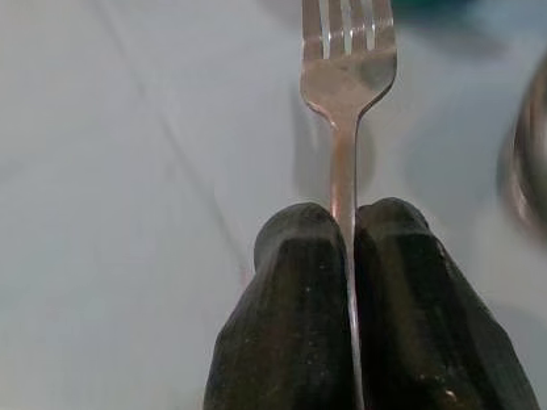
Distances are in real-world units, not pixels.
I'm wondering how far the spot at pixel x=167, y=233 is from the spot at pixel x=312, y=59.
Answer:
About 5.8 cm
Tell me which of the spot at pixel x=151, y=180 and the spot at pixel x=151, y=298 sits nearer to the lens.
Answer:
The spot at pixel x=151, y=298
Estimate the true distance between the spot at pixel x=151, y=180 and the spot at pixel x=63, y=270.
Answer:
About 3.4 cm
